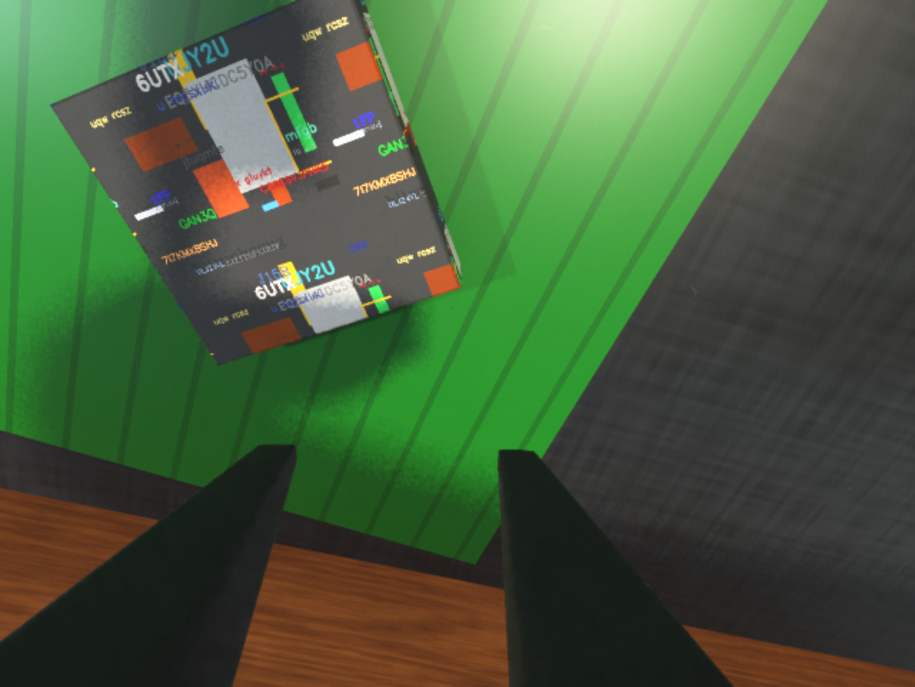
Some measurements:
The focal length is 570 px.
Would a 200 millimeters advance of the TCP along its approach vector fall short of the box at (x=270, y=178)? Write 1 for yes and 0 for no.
0
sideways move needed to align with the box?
left by 46 millimeters
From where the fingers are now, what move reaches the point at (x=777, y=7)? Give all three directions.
right by 103 millimeters, up by 65 millimeters and forward by 123 millimeters
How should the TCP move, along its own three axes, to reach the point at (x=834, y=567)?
right by 198 millimeters, down by 178 millimeters and forward by 119 millimeters
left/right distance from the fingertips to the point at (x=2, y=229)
left by 151 millimeters
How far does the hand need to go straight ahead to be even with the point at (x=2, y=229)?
118 millimeters
